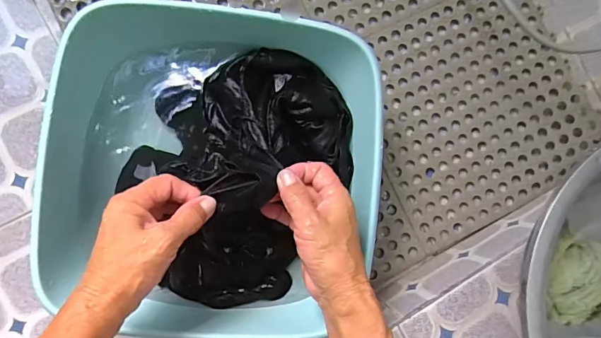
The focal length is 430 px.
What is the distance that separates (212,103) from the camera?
1.525ft

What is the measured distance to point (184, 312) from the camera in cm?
43.5

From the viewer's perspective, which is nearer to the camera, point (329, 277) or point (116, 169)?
point (329, 277)

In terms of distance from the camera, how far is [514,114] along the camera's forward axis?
57.8 cm

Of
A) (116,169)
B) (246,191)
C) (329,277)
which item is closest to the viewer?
(329,277)

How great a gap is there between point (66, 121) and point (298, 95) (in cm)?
23.0

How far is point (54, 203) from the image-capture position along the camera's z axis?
413 mm

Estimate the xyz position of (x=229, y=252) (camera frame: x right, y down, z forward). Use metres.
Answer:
(-0.076, 0.089, 0.457)

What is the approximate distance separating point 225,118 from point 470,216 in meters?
0.342

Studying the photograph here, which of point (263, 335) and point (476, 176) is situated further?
point (476, 176)

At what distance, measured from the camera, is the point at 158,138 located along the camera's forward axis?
1.545 ft

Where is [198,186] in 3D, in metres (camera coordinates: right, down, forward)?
(-0.094, 0.016, 0.394)

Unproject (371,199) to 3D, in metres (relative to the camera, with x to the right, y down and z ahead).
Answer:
(0.071, 0.030, 0.427)

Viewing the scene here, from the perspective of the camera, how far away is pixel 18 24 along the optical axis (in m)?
0.525

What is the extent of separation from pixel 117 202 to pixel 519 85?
523mm

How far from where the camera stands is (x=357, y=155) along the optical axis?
471 millimetres

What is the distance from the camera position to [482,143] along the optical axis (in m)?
0.571

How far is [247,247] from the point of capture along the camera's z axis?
460 mm

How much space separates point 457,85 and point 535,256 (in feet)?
0.918

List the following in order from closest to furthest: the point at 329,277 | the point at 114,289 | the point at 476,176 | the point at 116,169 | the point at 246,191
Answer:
the point at 114,289 → the point at 329,277 → the point at 246,191 → the point at 116,169 → the point at 476,176

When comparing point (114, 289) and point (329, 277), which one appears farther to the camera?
point (329, 277)

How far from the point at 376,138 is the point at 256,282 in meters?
0.198

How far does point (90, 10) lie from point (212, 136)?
0.535 ft
